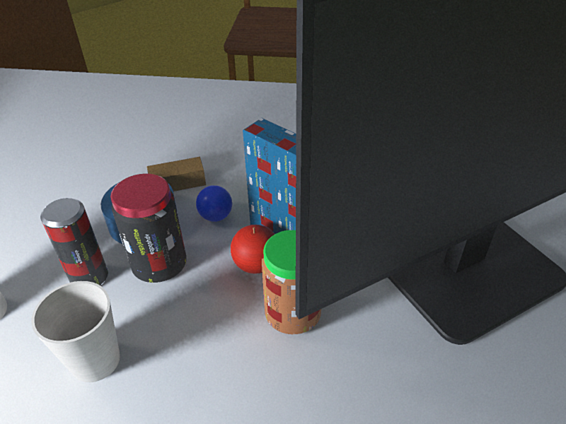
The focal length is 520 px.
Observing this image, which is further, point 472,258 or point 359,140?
point 472,258

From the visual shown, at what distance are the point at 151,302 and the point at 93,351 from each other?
0.461 ft

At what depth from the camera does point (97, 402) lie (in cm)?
60.7

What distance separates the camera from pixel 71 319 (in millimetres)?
628

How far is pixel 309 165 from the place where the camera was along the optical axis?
1.418 ft

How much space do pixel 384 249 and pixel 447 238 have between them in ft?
0.345

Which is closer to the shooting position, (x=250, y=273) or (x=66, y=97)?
(x=250, y=273)

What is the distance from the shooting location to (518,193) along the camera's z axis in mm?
653

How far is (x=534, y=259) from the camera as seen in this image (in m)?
0.745

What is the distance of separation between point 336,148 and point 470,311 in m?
0.367

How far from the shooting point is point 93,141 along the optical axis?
99.0 cm

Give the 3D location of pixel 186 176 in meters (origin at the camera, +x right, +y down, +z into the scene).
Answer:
(-0.161, -0.060, 0.866)

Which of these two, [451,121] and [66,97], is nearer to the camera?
[451,121]

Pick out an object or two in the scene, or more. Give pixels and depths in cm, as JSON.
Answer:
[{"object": "ball", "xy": [214, 203], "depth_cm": 78.7}, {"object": "cup", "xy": [74, 321], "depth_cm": 63.2}, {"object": "jar", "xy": [149, 227], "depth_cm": 65.7}, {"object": "can", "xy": [74, 241], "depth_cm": 65.9}]

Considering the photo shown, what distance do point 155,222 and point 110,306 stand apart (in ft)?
0.404

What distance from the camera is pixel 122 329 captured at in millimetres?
680

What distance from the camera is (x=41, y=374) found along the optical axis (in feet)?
2.082

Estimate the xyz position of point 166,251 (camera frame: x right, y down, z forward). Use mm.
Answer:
(-156, 54, 698)
